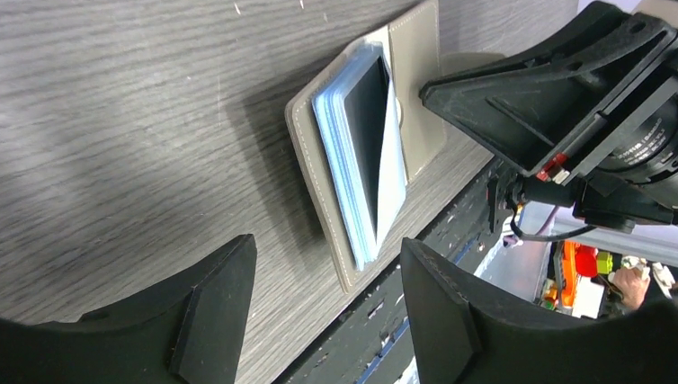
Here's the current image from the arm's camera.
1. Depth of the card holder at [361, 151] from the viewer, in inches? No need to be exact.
7 in
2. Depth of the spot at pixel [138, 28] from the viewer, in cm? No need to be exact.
12 cm
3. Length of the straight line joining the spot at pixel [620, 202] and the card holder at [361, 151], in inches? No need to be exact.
14 in
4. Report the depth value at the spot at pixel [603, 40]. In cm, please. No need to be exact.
22 cm
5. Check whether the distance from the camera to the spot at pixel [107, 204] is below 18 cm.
yes
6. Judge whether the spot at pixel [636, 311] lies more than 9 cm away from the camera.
no
